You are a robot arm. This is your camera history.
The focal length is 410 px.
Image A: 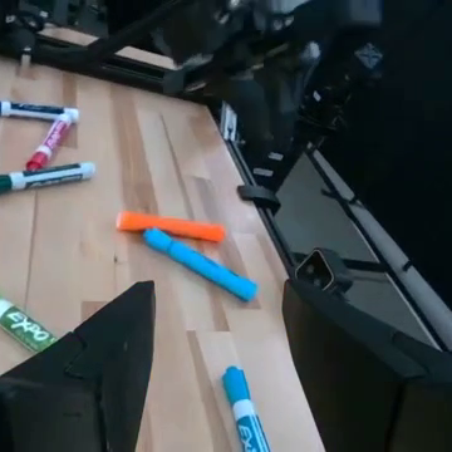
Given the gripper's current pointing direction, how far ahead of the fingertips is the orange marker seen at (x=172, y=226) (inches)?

roughly 12.2 inches

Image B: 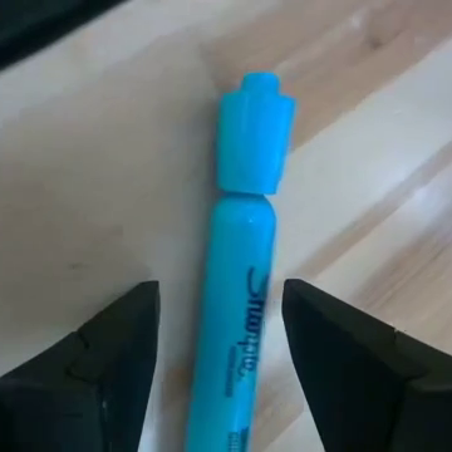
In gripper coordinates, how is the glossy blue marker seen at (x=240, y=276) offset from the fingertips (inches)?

right 0.1 inches / up 0.5 inches / back 0.5 inches

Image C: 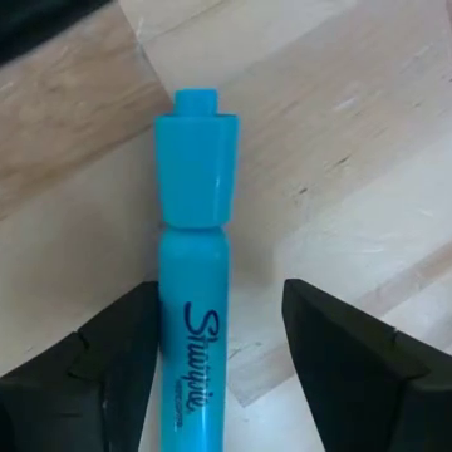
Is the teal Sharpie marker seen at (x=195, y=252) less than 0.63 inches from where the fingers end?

no

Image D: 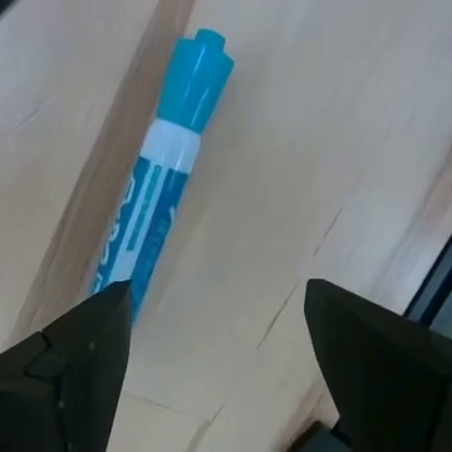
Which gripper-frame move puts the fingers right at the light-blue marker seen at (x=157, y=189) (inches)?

left 0.7 inches / up 0.9 inches / forward 1.1 inches

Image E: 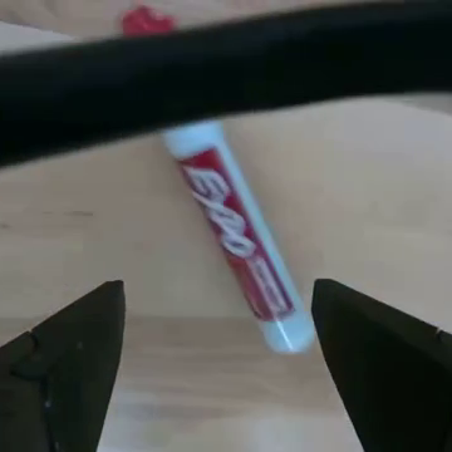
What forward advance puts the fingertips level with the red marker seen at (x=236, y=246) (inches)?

roughly 1.3 inches

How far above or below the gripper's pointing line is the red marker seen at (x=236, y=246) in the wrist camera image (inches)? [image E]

up 0.1 inches

